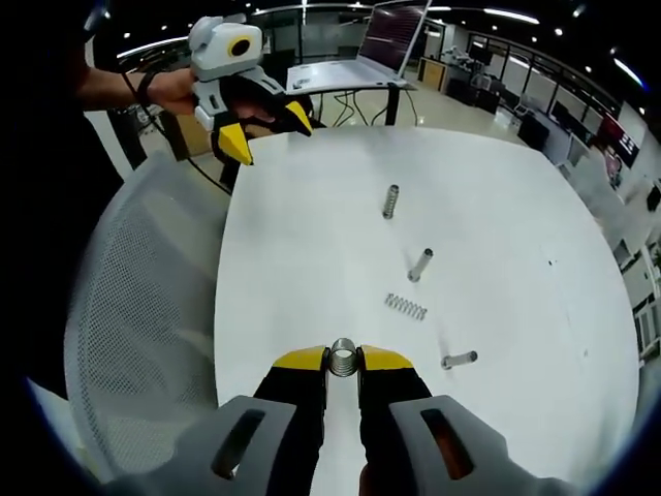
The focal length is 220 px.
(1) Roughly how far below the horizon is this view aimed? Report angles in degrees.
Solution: ~56 deg
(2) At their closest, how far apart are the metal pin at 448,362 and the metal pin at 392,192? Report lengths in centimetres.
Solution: ~21 centimeters
